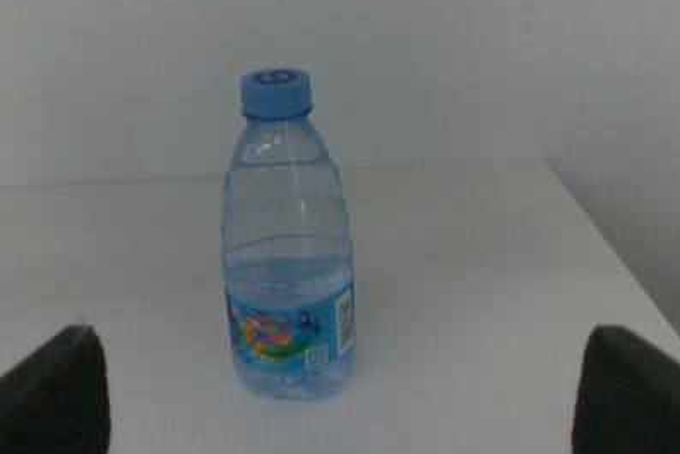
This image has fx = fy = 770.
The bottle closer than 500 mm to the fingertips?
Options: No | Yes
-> Yes
